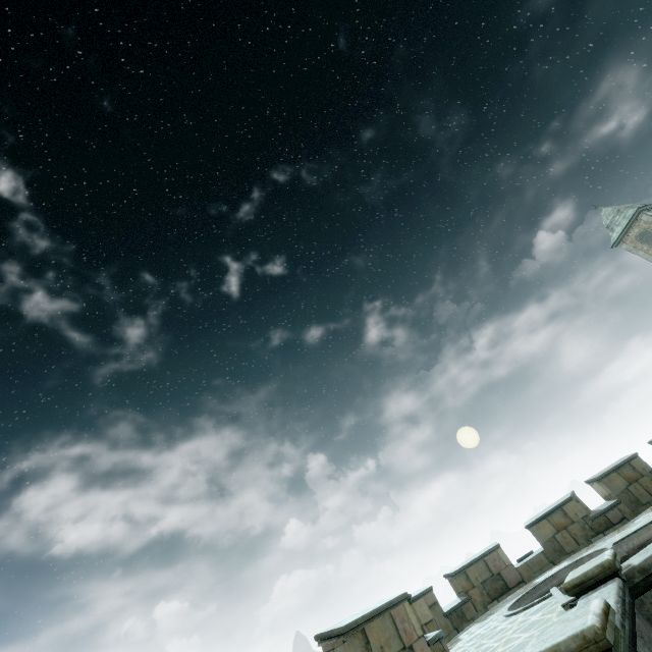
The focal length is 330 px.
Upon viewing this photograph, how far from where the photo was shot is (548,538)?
1264 cm

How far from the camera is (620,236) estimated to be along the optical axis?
4406cm

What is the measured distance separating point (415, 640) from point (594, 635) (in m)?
4.91

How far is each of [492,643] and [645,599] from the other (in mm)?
3439

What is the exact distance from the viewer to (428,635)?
696cm

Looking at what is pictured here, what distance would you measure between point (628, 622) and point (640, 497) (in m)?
11.5

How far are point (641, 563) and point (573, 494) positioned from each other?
356 inches

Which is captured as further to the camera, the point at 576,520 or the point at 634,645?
the point at 576,520

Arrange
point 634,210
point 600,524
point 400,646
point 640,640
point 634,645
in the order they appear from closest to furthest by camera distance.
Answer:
point 634,645 < point 640,640 < point 400,646 < point 600,524 < point 634,210

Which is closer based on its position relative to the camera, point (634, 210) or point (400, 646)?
point (400, 646)

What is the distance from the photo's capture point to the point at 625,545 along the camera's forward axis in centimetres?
842

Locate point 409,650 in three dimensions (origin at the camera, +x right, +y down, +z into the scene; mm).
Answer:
(1568, 6127, 6156)

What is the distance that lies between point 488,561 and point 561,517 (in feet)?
10.9

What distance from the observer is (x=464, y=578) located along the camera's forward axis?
494 inches

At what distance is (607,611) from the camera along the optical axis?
133 inches

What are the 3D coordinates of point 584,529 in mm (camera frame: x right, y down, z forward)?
(9519, 7491, 12016)

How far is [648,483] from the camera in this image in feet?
40.0

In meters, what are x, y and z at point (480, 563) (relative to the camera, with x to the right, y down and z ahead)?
(6.11, 9.42, 12.91)

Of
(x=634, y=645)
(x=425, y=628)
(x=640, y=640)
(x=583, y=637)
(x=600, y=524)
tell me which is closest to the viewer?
(x=583, y=637)

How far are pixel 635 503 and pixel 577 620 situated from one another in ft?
40.8

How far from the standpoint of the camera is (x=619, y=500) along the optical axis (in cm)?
1170

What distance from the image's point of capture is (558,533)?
12.5 meters

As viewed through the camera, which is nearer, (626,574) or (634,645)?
(634,645)
